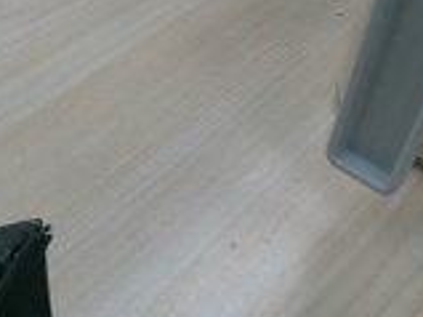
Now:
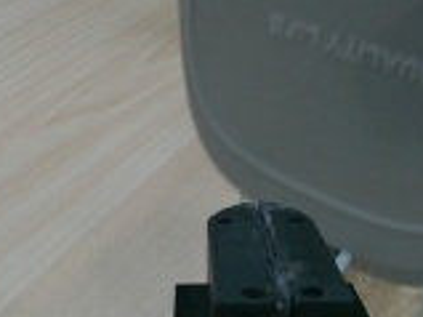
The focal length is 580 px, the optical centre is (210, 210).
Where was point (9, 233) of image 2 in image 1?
[101, 8]
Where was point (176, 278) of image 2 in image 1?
[279, 63]
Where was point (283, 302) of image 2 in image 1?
on the gripper
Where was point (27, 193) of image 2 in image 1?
out of view
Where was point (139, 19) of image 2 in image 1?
out of view
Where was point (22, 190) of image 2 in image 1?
out of view
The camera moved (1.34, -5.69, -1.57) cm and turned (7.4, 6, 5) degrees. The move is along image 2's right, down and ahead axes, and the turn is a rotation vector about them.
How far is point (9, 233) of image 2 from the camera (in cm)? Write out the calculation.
In image 1: (101, 8)
Lens distortion: small
Corrected for the turn = (101, 8) rotated by (-7.4, -6, -5) degrees = (28, 97)
Parallax in y = 97 - 233 = -136 px
Pixels from centre = 97 - 210 = -113 px
Depth = (focal length * move down - pixels from centre * move ahead) / parallax = (580 * (-5.69) - (-113) * (-1.57)) / (-136) = (-3300.2 - 177.41) / (-136) = -3477.61 / (-136) = 25.6 cm
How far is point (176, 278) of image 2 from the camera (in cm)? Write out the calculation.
In image 1: (279, 63)
Lens distortion: small
Corrected for the turn = (279, 63) rotated by (-7.4, -6, -5) degrees = (208, 139)
Parallax in y = 139 - 278 = -139 px
Pixels from centre = 139 - 210 = -71 px
Depth = (focal length * move down - pixels from centre * move ahead) / parallax = (580 * (-5.69) - (-71) * (-1.57)) / (-139) = (-3300.2 - 111.47) / (-139) = -3411.67 / (-139) = 24.5 cm
